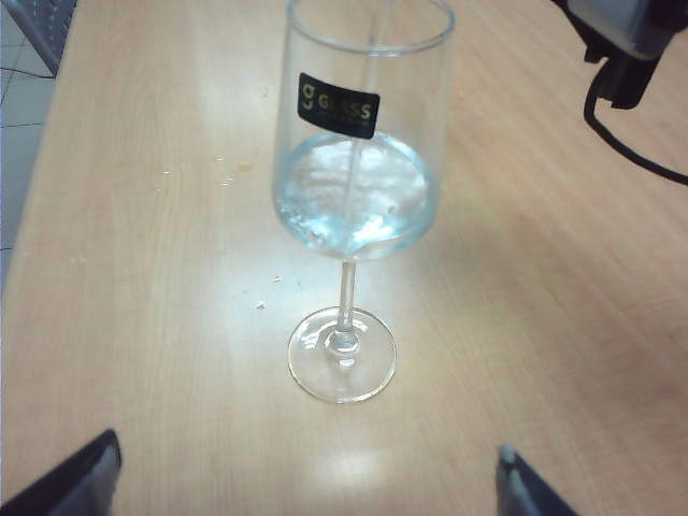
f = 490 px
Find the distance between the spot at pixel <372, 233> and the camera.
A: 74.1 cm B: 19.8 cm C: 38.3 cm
B

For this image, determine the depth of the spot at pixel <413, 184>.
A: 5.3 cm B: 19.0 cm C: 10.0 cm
B

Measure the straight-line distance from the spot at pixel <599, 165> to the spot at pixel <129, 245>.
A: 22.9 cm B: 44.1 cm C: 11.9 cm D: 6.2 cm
B

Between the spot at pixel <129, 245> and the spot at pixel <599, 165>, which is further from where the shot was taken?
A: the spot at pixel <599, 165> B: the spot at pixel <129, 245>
A

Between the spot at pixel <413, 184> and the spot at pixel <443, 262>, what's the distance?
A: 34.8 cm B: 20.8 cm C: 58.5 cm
B

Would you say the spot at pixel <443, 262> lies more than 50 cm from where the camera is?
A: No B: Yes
A

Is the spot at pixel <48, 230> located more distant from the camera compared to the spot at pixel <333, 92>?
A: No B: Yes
B

